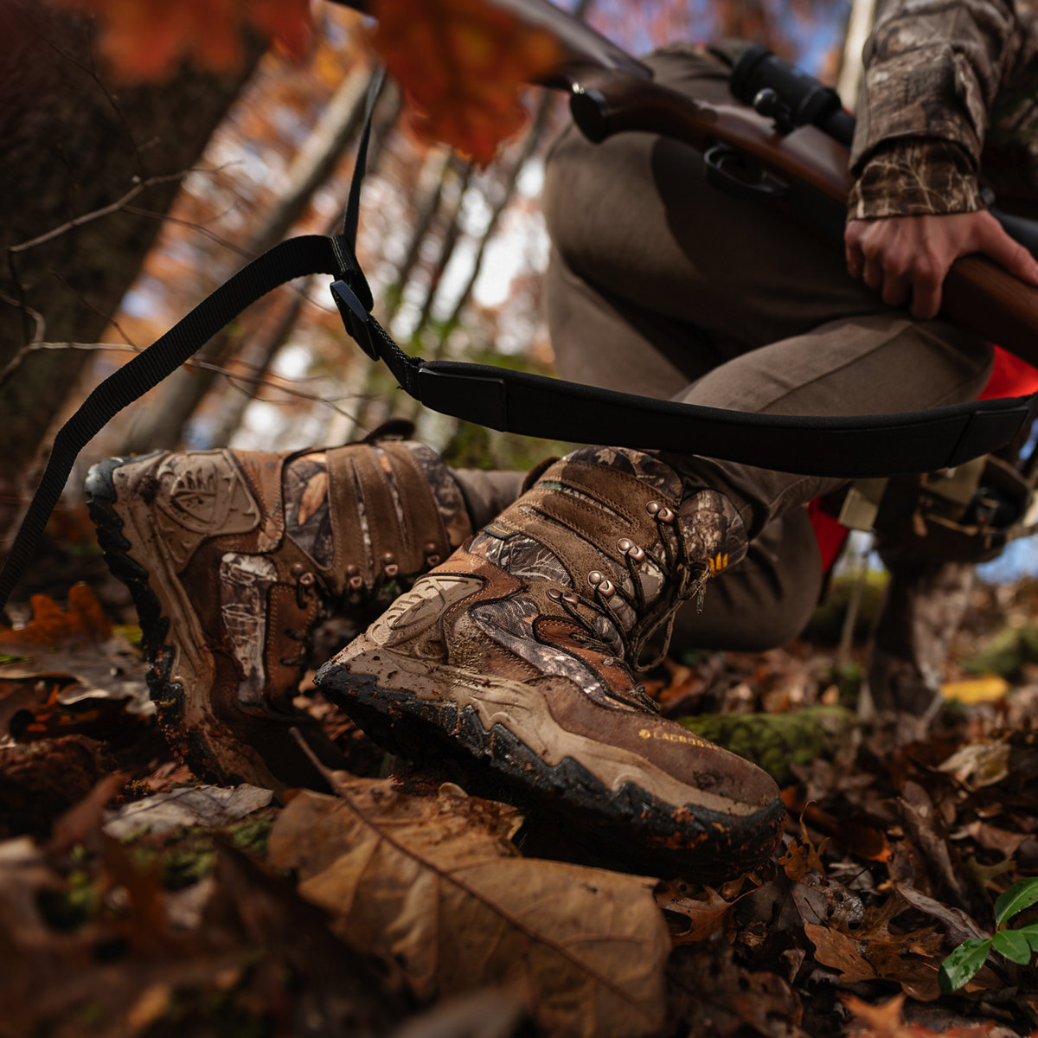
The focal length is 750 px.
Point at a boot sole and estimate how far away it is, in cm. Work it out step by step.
Position in the image: (539, 780)
Opposite edges: (323, 669), (759, 863)
Size in pixels = √((759 − 323)² + (863 − 669)²) = 477 px
Real size ≈ 27.9 cm
Distance = focal length × real size / size in pixels = 750 × 27.9 / 477 = 43.9 cm
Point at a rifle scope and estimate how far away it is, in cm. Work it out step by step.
Position in the image: (788, 94)
Opposite edges: (735, 63), (853, 131)
Size in pixels = √((853 − 735)² + (131 − 63)²) = 136 px
Real size ≈ 13.0 cm
Distance = focal length × real size / size in pixels = 750 × 13.0 / 136 = 71.7 cm
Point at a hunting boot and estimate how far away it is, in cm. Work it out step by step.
Position in the image: (569, 668)
Opposite edges: (477, 535), (722, 875)
Size in pixels = √((722 − 477)² + (875 − 535)²) = 419 px
Real size ≈ 27.0 cm
Distance = focal length × real size / size in pixels = 750 × 27.0 / 419 = 48.3 cm
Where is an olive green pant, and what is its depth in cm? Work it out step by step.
Position in the image: (727, 334)
Opposite edges: (618, 135), (818, 587)
Size in pixels = √((818 − 618)² + (587 − 135)²) = 494 px
Real size ≈ 46.8 cm
Distance = focal length × real size / size in pixels = 750 × 46.8 / 494 = 71.1 cm
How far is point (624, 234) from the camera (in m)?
0.71
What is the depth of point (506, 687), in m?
0.47
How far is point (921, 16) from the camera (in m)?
0.64
